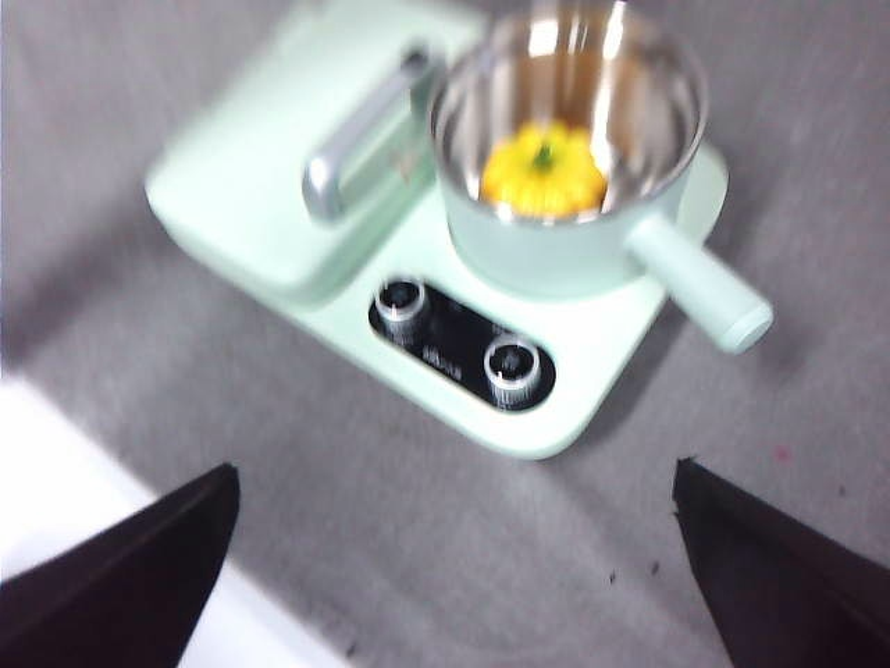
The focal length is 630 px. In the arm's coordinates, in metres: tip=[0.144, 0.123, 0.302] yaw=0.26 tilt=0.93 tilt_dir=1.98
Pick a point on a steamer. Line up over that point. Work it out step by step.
Steamer: at (556, 251)
Spot straight below the gripper: (544, 638)
Error right in the picture ≈ 0.025 m
Error up in the picture ≈ 0.181 m
Picture right, in the arm's axes = (cos(yaw), sin(yaw)) = (cos(0.26), sin(0.26)) = (0.966, 0.257)
Picture up, in the arm's axes = (-sin(yaw), cos(yaw)) = (-0.257, 0.966)
Move = error right × picture right + error up × picture up = 0.025 × (0.966, 0.257) + 0.181 × (-0.257, 0.966) = (-0.022, 0.181) m
Goal = tip + move = (0.144, 0.123) + (-0.022, 0.181) = (0.122, 0.304) m
Length of the move = √((-0.022)² + 0.181²) = 0.182 m
Lined up before the move (within 0.02 m)? 0.182 ≥ 0.02, so no
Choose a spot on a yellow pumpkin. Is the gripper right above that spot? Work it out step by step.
Yellow pumpkin: at (543, 167)
Spot straight below the gripper: (544, 638)
Error right in the picture ≈ 0.022 m
Error up in the picture ≈ 0.247 m
Picture right, in the arm's axes = (cos(yaw), sin(yaw)) = (cos(0.26), sin(0.26)) = (0.966, 0.257)
Picture up, in the arm's axes = (-sin(yaw), cos(yaw)) = (-0.257, 0.966)
Move = error right × picture right + error up × picture up = 0.022 × (0.966, 0.257) + 0.247 × (-0.257, 0.966) = (-0.042, 0.244) m
Goal = tip + move = (0.144, 0.123) + (-0.042, 0.244) = (0.102, 0.367) m
Length of the move = √((-0.042)² + 0.244²) = 0.248 m
Lined up (within 0.02 m)? 0.248 ≥ 0.02, so no
